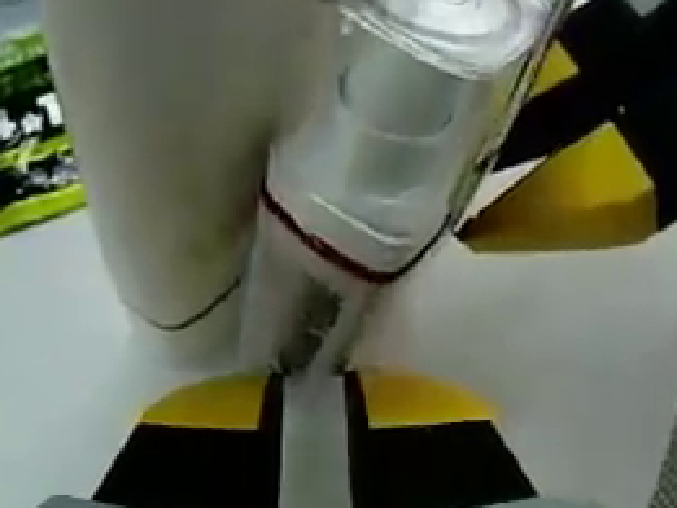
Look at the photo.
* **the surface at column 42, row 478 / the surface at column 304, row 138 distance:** 4.7 inches
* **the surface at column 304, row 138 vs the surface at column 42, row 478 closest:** the surface at column 304, row 138
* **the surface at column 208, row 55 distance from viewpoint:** 2.6 inches
